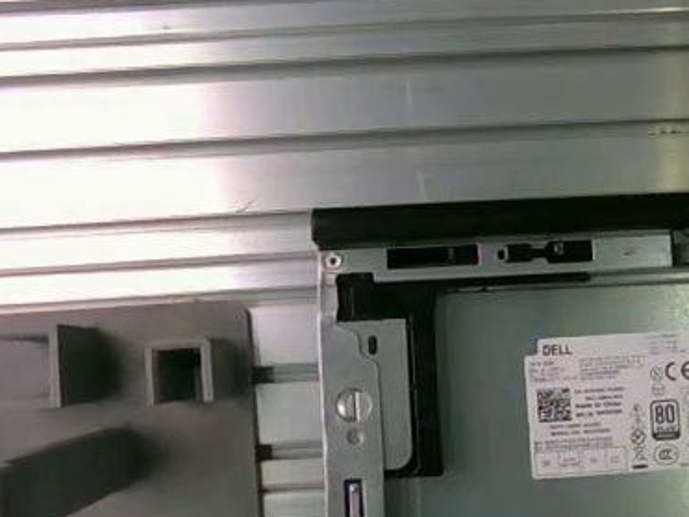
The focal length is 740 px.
depth reading for the grey holder block located at (25, 503) - 10 inches
measured depth of the point at (412, 113) - 15 inches
the point at (658, 239) z-depth - 8 inches
foreground pick, the point at (578, 199) vs the point at (226, 469) - The point at (578, 199)
depth at the point at (232, 443) - 15 inches
